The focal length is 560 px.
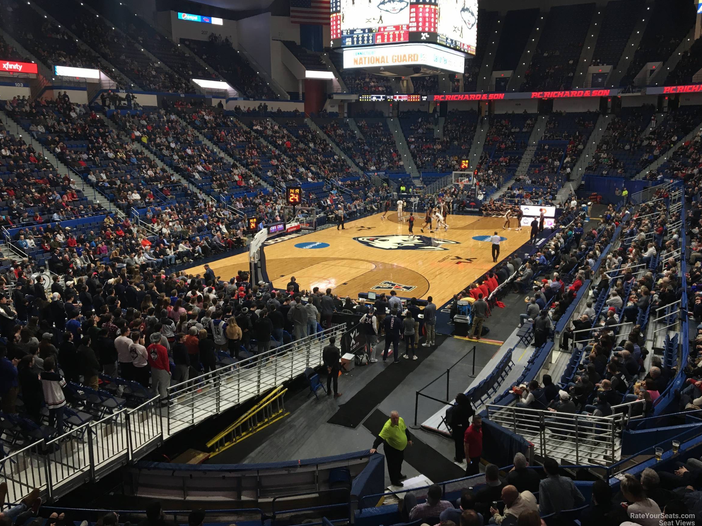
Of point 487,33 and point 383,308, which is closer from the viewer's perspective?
point 383,308

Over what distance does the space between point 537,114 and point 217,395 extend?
4663 cm

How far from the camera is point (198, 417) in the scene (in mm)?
9367

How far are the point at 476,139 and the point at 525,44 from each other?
10.2 meters

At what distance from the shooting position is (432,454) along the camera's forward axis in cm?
944

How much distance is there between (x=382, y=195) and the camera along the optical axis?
4212 cm

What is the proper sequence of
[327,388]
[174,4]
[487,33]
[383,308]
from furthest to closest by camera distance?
1. [487,33]
2. [174,4]
3. [383,308]
4. [327,388]

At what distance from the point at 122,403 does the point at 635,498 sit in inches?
276

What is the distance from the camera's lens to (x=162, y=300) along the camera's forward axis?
11.5 meters

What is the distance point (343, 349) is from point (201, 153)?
2419 cm

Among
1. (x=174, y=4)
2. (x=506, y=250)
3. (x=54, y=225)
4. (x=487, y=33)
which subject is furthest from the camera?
(x=487, y=33)

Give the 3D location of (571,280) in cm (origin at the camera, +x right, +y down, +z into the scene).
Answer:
(741, 59, 1878)

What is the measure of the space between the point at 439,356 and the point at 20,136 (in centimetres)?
2301

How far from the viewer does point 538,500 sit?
19.3 ft

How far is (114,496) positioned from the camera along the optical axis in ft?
26.3

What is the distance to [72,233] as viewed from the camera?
22.3m

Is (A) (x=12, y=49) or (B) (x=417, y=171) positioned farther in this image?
(B) (x=417, y=171)

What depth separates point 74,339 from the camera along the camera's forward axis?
10310 mm

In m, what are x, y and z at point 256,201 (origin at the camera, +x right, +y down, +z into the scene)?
(-5.47, -3.60, 32.42)

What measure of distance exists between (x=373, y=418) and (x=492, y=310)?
8.66 m

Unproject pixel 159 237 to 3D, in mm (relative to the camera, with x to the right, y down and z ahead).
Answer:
(-8363, -1121, 24346)

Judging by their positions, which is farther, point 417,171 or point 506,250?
point 417,171

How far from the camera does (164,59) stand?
1659 inches
